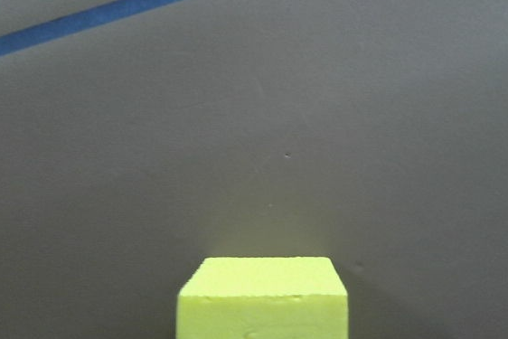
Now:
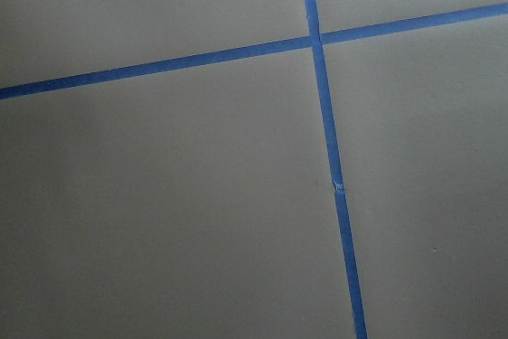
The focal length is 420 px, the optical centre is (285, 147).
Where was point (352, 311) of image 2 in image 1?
out of view
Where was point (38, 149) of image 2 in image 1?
out of view
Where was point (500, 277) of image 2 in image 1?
out of view
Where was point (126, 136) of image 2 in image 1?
out of view
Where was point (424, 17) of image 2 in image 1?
[55, 22]
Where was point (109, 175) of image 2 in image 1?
out of view
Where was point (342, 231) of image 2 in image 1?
out of view
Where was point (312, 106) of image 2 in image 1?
out of view
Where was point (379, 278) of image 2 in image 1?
out of view
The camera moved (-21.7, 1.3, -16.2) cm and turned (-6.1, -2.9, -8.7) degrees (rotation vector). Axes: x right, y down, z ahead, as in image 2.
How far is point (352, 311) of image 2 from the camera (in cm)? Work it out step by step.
Same point in image 1: out of view, so can't triangulate
Depth by eye ≈ 38.7 cm
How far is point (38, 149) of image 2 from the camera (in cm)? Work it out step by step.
Same point in image 1: out of view, so can't triangulate
Depth by eye ≈ 39.0 cm
